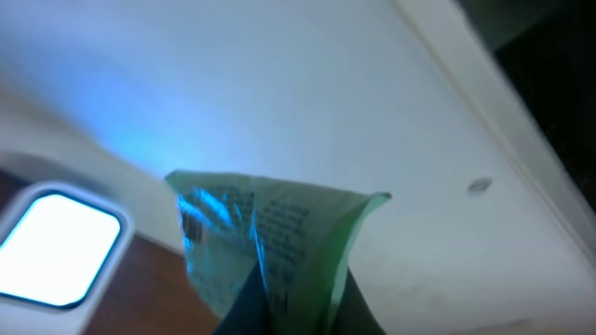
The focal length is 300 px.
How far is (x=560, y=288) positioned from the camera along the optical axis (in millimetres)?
401

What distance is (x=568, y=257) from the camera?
1.144ft

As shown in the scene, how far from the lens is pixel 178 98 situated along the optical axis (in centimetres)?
23.0

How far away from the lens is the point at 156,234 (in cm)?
36.6

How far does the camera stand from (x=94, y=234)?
262 millimetres

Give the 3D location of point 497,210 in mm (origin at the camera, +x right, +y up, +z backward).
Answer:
(202, -44, -299)

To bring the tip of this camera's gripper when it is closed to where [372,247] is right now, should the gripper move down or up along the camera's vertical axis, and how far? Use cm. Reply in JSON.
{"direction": "down", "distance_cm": 6.1}

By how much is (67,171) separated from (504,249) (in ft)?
1.56

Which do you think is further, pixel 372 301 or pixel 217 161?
pixel 372 301

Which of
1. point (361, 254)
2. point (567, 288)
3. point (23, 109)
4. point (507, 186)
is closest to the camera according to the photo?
point (23, 109)

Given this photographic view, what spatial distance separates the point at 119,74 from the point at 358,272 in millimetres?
344

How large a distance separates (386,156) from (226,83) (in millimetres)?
143

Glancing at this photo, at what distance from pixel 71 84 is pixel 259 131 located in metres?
0.15

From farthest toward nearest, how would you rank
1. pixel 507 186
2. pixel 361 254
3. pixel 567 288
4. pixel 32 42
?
pixel 567 288
pixel 361 254
pixel 507 186
pixel 32 42

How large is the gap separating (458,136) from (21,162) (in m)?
0.40

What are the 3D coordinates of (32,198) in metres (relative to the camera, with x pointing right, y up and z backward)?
(-0.212, -0.026, -0.241)

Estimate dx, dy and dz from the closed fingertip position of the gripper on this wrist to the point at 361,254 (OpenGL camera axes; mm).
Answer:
(80, -71, -269)

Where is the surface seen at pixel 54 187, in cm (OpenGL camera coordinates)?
(-20.4, -1.8, -25.3)

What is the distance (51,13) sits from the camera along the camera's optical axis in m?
0.19

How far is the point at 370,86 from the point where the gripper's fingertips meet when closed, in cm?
15.9

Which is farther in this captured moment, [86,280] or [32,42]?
[86,280]

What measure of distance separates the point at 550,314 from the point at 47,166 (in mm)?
689

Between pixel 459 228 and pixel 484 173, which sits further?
pixel 459 228

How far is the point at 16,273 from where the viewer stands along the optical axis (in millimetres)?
224

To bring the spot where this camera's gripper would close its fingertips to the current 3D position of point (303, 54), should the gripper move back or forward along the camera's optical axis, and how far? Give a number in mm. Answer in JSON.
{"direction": "forward", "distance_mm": 106}

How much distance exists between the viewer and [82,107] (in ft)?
0.79

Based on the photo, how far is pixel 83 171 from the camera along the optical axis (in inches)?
11.58
